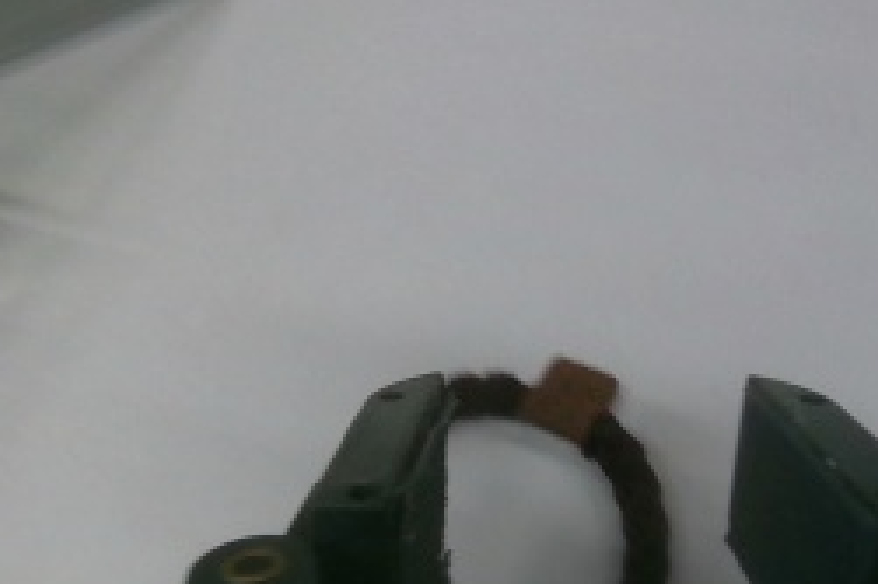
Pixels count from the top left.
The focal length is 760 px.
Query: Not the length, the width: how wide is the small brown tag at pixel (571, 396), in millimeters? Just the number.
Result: 14
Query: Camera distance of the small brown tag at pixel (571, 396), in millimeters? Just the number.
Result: 142
